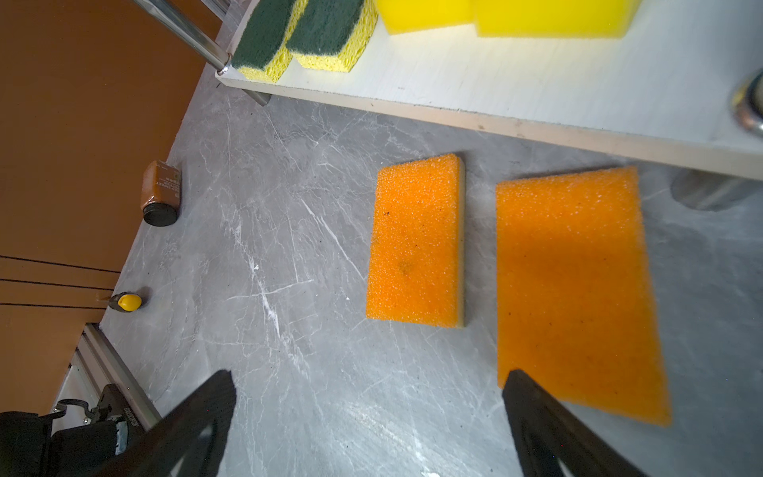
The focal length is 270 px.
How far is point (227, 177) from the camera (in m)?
0.403
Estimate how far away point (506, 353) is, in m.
0.149
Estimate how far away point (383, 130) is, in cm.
26.7
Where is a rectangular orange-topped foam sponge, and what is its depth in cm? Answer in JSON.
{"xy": [576, 300], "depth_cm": 13.9}
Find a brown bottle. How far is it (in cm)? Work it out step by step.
Location: (160, 194)
Edges: (160, 161), (160, 226)
Apparent size = 226 - 161 = 65 px
Actual size ≈ 11.0 cm
Depth = focal length × actual size / apparent size = 270 × 11.0 / 65 = 45.7 cm
